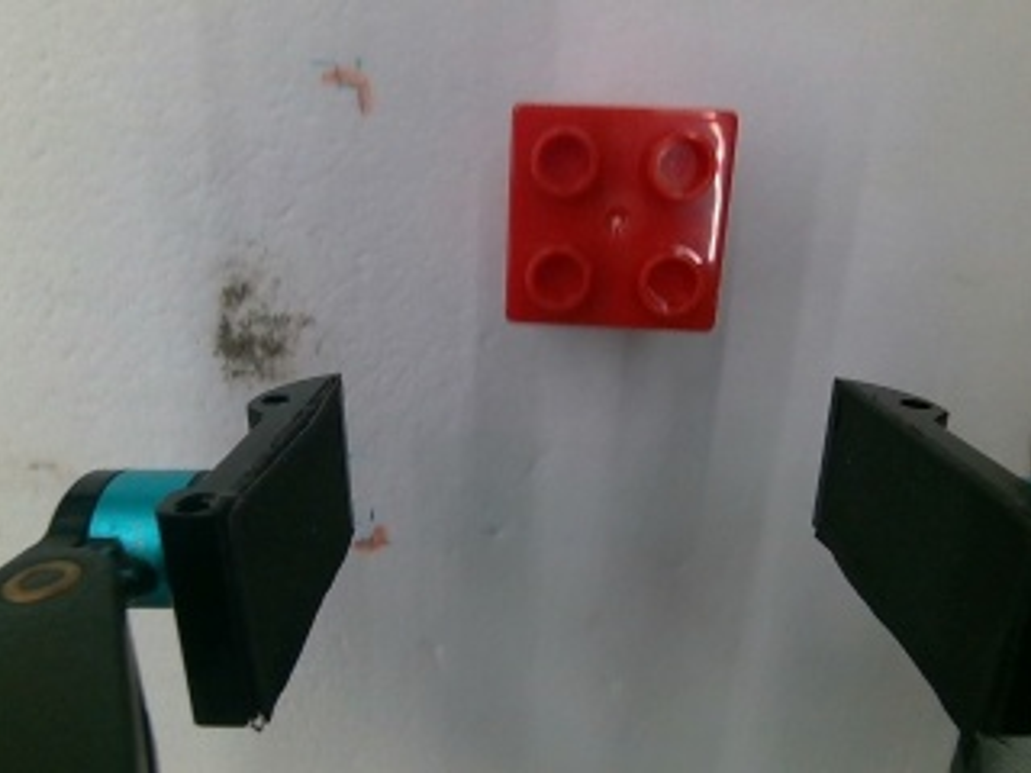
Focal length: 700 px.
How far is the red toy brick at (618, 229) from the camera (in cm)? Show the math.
True size ~ 3.0 cm
Endpoints: (614, 327), (624, 109)
Size in pixels = sqrt((624 - 614)**2 + (327 - 109)**2) = 218 px
Depth = focal length * true size / size in pixels = 700 * 3.0 / 218 = 9.6 cm
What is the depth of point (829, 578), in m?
0.158
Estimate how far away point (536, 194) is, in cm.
9.9
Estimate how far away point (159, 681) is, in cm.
18.1
